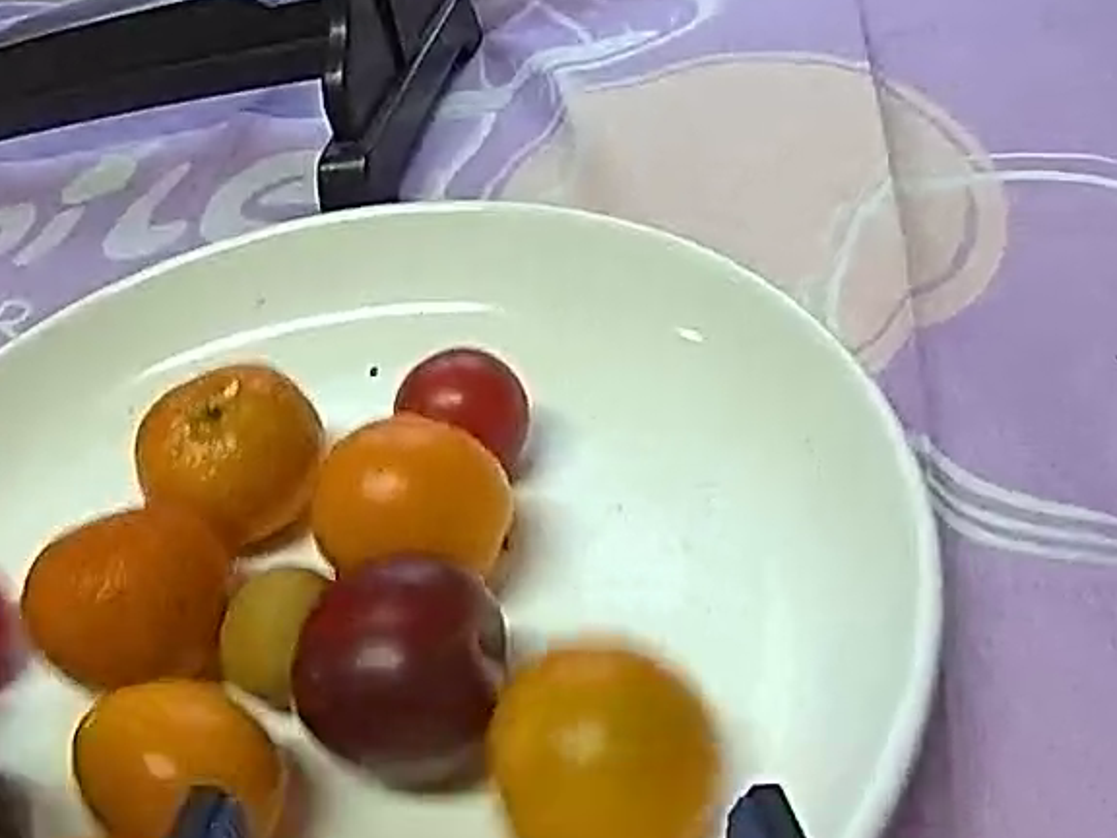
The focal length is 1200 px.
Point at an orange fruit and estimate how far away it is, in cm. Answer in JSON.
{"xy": [123, 596], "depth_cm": 22.3}
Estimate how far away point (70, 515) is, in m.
0.292
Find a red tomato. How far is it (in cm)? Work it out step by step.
Position in the image: (458, 386)
Endpoints: (417, 367), (529, 430)
Span in the image = sqrt((529 - 417)^2 + (430 - 367)^2) = 129 px
Actual span ≈ 2.8 cm
Distance from the camera = focal length * actual span / span in the image = 1200 * 2.8 / 129 = 26.0 cm
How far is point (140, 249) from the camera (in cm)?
38.4
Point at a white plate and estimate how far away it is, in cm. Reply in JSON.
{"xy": [716, 499], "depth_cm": 24.4}
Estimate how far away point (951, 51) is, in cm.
35.2
